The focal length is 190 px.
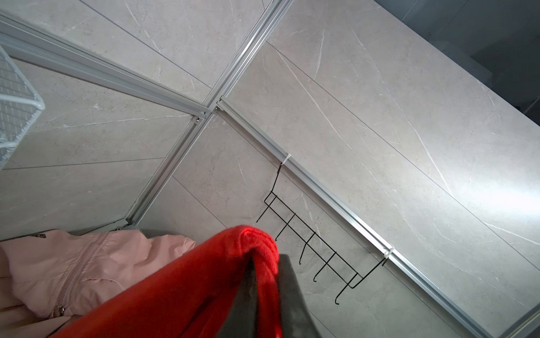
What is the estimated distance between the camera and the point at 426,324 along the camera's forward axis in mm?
528

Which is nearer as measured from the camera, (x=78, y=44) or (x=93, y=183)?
(x=78, y=44)

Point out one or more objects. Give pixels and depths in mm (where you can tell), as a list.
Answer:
- black hook rack (315, 248): 570 mm
- cloth (175, 292)

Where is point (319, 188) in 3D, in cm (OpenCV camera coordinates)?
(14.0, 7.3, 53.7)

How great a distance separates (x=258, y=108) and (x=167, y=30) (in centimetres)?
29.4

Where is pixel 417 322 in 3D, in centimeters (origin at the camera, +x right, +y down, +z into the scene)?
(41.6, 42.3, 53.1)

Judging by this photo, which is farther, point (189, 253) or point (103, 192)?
point (103, 192)

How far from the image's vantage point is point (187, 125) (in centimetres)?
58.1

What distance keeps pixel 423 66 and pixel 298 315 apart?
2.169 feet

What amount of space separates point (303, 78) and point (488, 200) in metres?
0.574

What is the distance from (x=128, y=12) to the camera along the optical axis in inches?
10.75

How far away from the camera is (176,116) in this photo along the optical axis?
51.0 centimetres

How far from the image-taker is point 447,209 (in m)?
0.509

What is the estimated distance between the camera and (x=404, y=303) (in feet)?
1.756

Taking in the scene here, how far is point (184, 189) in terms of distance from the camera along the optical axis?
63.6 centimetres

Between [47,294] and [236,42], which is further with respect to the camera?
[236,42]

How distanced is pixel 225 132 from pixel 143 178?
278 mm

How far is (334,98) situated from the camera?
546 mm
